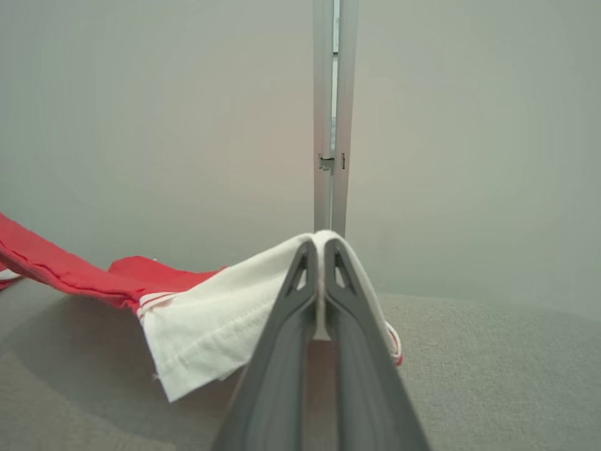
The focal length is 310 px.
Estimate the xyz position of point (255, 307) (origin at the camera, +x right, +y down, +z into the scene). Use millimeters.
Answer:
(-17, 31, 118)

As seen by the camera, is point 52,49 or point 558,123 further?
point 52,49

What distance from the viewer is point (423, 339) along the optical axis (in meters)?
0.350

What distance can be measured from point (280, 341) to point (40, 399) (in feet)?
1.114

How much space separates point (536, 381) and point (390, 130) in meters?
0.485

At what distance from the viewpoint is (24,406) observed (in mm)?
270

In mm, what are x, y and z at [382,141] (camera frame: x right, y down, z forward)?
(171, -174, 636)

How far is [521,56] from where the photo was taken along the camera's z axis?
1.746 ft

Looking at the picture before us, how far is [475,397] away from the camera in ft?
0.915

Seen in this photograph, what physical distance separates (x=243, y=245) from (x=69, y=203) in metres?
0.487

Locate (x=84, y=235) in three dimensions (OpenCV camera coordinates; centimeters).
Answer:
(-59.9, 2.7, 86.4)

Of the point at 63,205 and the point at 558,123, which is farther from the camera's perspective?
the point at 63,205

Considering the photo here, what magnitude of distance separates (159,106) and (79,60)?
0.202 m

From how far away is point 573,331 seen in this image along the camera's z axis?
0.370 metres

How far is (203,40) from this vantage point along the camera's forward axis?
0.613 metres

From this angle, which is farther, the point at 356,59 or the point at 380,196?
the point at 380,196

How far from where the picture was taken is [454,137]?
60.7 cm

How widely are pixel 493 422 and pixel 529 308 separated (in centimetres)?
24.3

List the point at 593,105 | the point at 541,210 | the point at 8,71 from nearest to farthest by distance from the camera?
the point at 593,105 < the point at 541,210 < the point at 8,71

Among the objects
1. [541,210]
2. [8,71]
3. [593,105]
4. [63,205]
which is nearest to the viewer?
[593,105]

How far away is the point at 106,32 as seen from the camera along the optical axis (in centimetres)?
63.8

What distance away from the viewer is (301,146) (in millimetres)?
663

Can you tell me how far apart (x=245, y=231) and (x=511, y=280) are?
645mm
